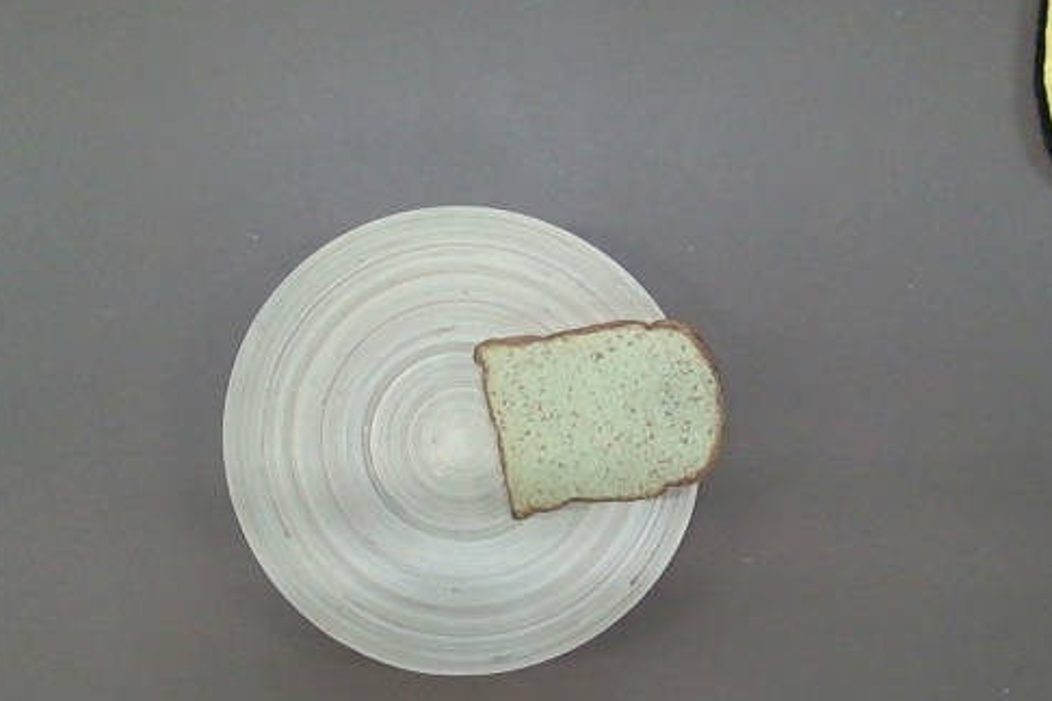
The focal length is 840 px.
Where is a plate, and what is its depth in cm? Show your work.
Position in the image: (360, 442)
Edges: (412, 210), (493, 671)
Size in the image = √((493 - 412)² + (671 - 210)²) = 468 px
Physical size ≈ 29.5 cm
Depth = focal length × physical size / size in the image = 840 × 29.5 / 468 = 52.9 cm
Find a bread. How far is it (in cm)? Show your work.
Position in the image: (605, 409)
Edges: (495, 431), (720, 394)
Size in the image = √((720 - 495)² + (431 - 394)²) = 228 px
Physical size ≈ 13.9 cm
Depth = focal length × physical size / size in the image = 840 × 13.9 / 228 = 51.2 cm
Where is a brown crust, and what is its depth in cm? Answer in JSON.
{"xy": [667, 323], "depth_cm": 48.9}
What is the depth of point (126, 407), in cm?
55.5
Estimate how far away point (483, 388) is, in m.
0.53
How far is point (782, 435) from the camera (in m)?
0.56
